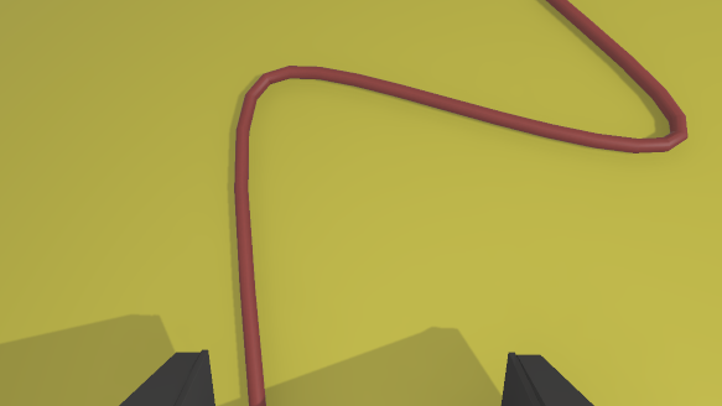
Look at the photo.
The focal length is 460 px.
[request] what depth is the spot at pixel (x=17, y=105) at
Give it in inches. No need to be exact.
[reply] 7
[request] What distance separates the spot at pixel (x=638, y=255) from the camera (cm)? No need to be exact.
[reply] 13
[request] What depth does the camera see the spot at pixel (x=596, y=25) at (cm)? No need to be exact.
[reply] 16
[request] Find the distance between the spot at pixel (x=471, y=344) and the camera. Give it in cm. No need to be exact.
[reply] 13
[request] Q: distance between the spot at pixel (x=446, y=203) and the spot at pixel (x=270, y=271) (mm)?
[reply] 58
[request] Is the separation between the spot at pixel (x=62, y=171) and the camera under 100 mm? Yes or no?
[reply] No
